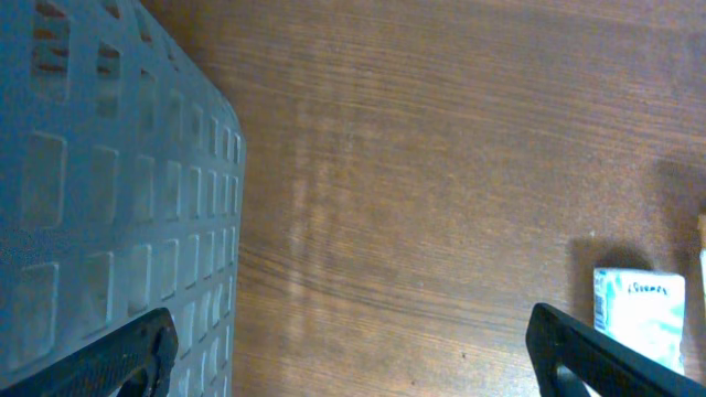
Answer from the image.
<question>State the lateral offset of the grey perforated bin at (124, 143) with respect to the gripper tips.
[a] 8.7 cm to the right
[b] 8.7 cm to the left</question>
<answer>b</answer>
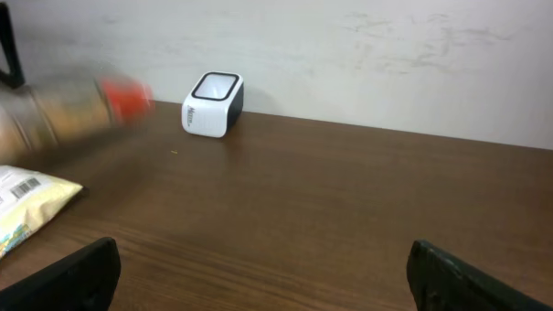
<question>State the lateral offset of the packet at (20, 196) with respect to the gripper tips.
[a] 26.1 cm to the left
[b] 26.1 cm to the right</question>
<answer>a</answer>
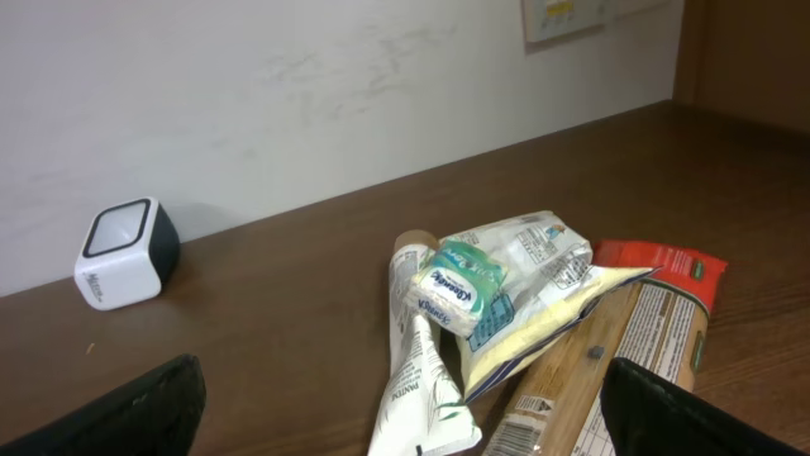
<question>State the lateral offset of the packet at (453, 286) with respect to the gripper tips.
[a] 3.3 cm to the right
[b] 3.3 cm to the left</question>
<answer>a</answer>
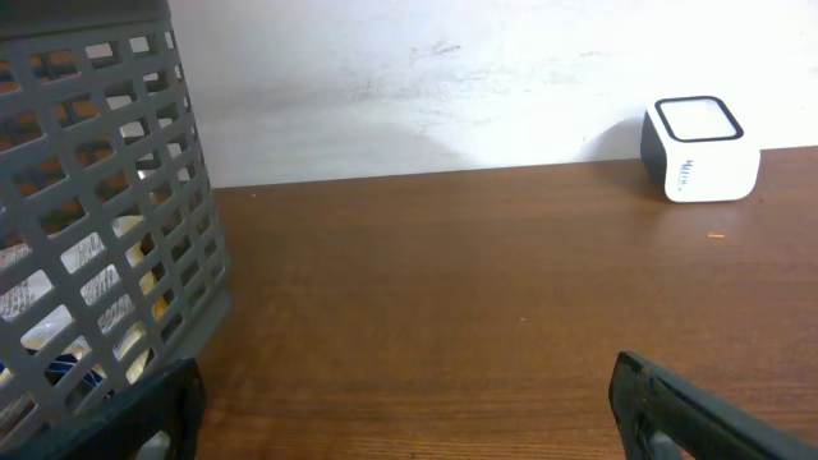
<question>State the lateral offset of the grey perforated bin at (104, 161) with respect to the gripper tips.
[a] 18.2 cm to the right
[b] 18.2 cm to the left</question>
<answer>b</answer>
